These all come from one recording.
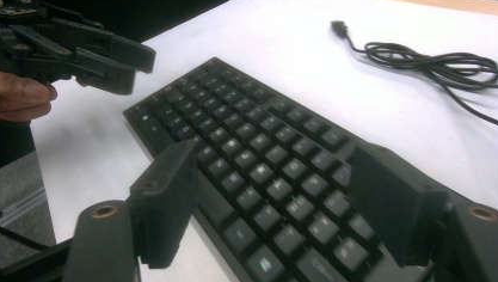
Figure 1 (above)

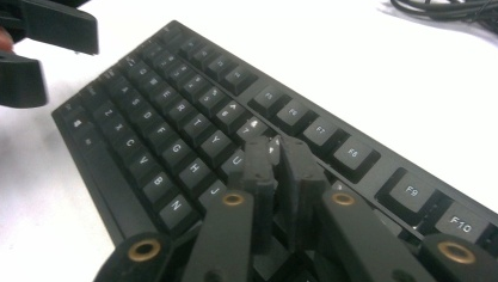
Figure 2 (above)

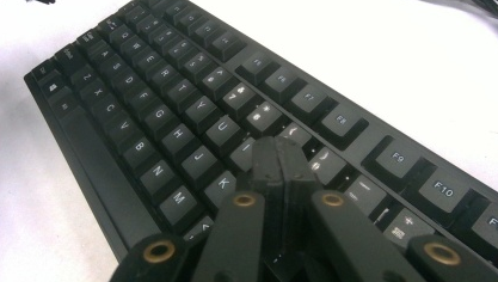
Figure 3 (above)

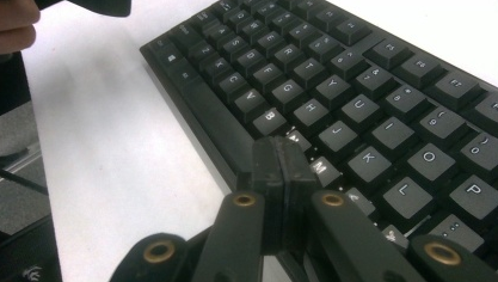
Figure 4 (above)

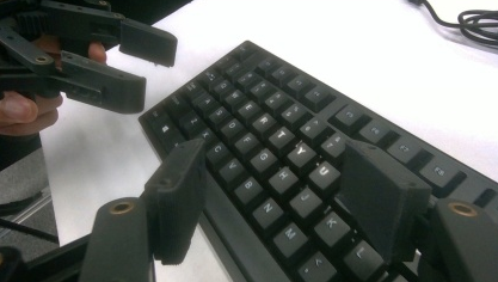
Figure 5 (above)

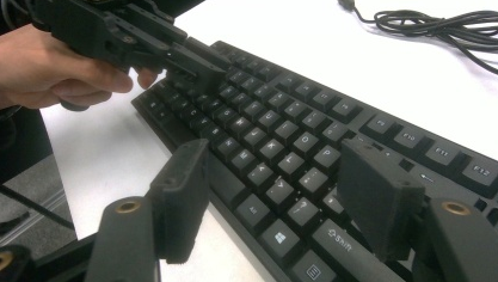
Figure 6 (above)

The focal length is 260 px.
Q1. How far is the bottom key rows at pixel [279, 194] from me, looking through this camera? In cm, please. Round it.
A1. Roughly 16 centimeters from the viewpoint.

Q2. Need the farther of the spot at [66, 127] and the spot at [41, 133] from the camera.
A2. The spot at [41, 133], by depth.

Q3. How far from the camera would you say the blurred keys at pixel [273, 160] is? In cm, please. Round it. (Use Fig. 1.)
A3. The camera is 19 centimeters from the blurred keys at pixel [273, 160].

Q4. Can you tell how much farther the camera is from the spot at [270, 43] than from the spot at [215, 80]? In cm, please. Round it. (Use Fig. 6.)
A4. 12 centimeters farther.

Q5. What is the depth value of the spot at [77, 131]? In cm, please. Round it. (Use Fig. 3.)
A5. 15 centimeters, roughly.

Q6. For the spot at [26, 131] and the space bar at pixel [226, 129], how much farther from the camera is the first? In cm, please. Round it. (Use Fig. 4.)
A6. 104 centimeters farther.

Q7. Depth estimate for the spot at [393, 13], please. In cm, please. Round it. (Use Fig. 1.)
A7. The depth is 35 centimeters.

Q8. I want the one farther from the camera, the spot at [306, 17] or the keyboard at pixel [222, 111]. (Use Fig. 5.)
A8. The spot at [306, 17] is farther.

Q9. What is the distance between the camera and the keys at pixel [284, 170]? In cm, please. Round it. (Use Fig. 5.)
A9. Its depth is about 15 centimeters.

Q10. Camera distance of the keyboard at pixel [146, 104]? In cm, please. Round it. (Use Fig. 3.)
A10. It's 15 centimeters away.

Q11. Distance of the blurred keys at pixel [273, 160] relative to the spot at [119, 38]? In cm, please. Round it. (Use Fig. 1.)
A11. Around 18 centimeters.

